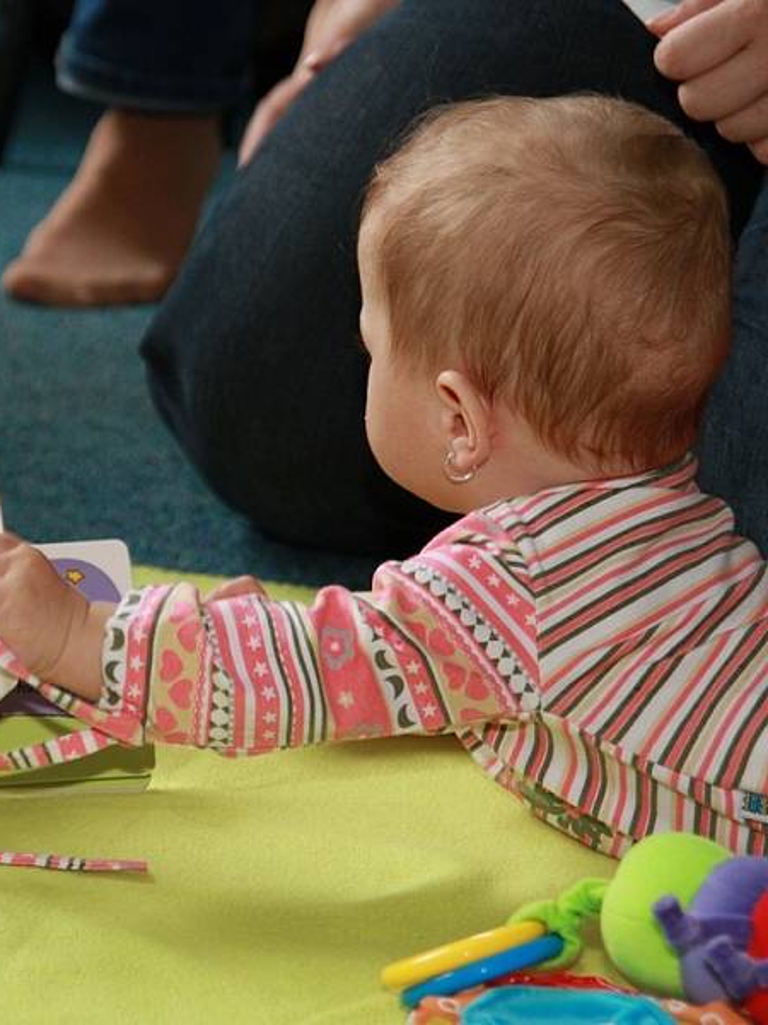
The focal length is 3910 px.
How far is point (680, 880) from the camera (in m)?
1.61
